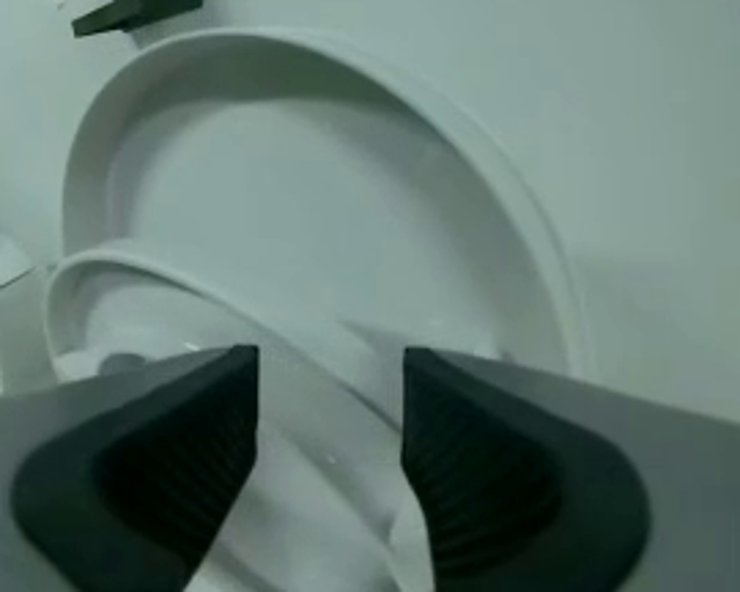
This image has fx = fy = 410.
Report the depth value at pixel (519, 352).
About 7.9 inches.
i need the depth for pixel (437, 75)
About 12.0 inches.
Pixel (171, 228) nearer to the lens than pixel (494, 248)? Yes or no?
No.
